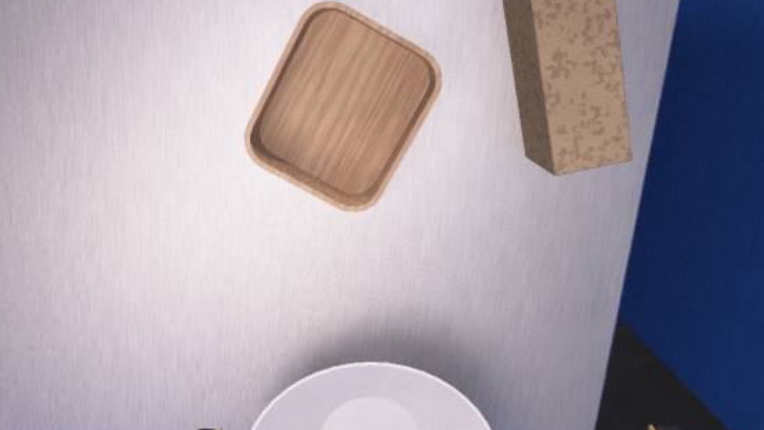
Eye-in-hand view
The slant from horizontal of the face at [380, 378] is 43°.
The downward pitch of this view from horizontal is 76°.
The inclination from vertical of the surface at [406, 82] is 90°.
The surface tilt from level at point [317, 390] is 43°.
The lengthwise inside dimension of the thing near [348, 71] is 10.4 centimeters.
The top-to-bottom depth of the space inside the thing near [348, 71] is 3.9 centimeters.
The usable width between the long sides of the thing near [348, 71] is 8.8 centimeters.
